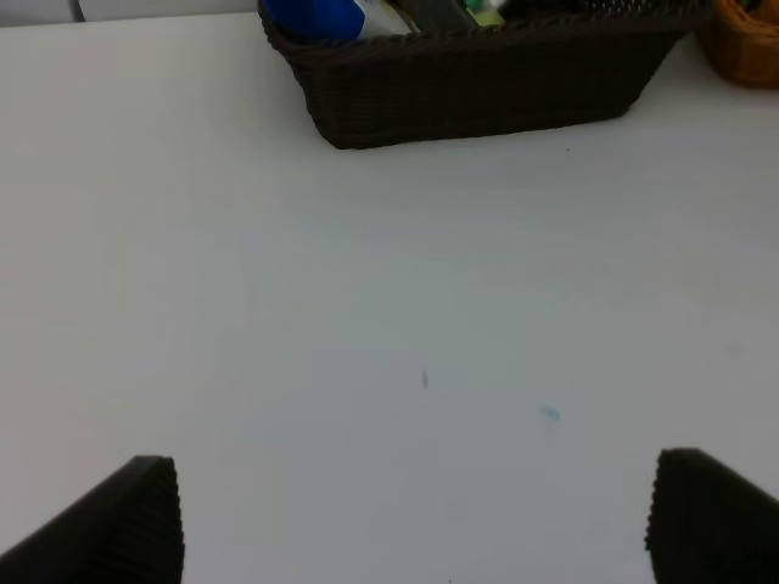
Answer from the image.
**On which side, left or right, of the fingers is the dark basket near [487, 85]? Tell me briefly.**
The dark basket near [487, 85] lies to the gripper's right.

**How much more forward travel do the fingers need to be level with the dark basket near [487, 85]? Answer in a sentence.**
Measured along the approach axis, the fingertips are short of the dark basket near [487, 85] by 16.4 inches.

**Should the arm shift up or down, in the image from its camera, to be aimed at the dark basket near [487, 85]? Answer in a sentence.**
In the gripper's camera frame, the direction toward the dark basket near [487, 85] is up.

